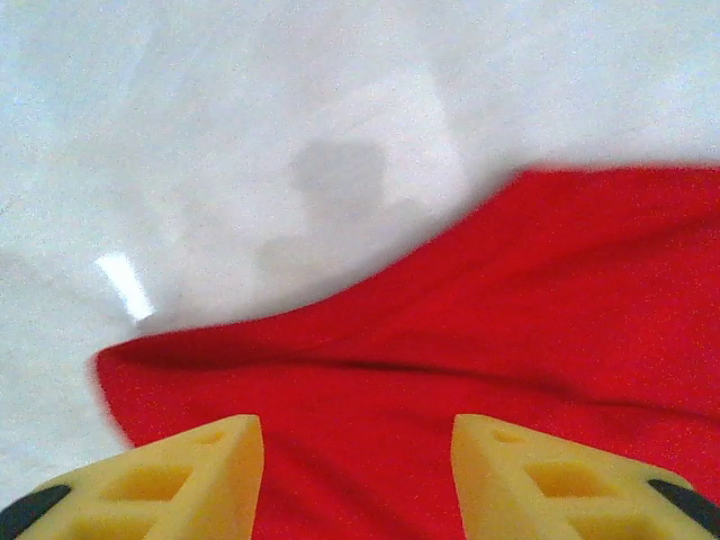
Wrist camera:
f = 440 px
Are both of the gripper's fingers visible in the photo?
Yes, a finger can be seen on each side at the bottom of the photo.
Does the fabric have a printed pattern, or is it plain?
The fabric is plain, with only creases and folds showing on it.
camera to pixel x=465, y=224 distance pls
Answer in inches. Answer in JSON.
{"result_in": 5.8}
Which of pixel x=187, y=485 and the red cloth at x=540, y=293 is at the front, depth-wise? Answer in JSON.
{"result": "pixel x=187, y=485"}
the depth at pixel x=173, y=214 in inches? Answer in JSON.
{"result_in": 5.6}
Need depth of pixel x=28, y=182 from the camera. Answer in inches. Answer in JSON.
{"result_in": 5.5}
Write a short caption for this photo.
Gripper above red cloth on a pale, shiny surface
